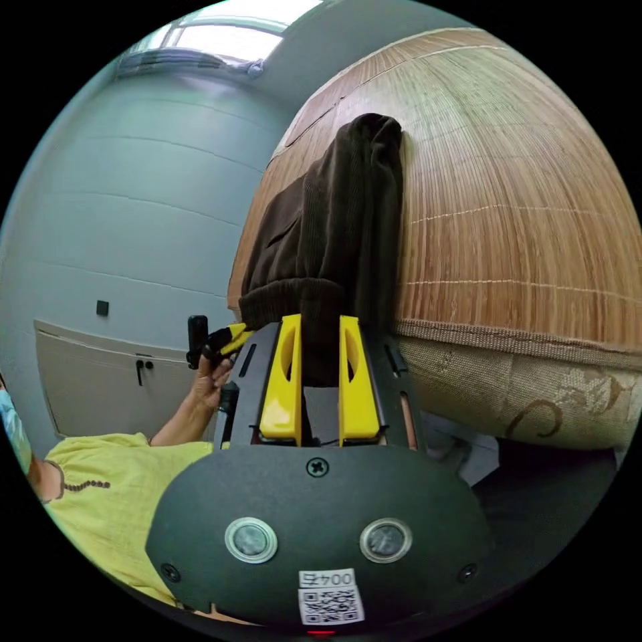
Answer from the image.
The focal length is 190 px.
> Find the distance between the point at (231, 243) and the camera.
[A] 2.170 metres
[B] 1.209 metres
B
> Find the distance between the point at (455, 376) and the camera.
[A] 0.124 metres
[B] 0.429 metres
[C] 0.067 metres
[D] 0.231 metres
A
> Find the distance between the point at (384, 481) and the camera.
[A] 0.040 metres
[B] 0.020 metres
A
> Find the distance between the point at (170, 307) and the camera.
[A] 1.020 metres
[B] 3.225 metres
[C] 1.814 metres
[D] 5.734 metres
A
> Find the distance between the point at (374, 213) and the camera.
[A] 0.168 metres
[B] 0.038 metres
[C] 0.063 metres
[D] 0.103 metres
A
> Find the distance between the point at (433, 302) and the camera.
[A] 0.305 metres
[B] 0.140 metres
B
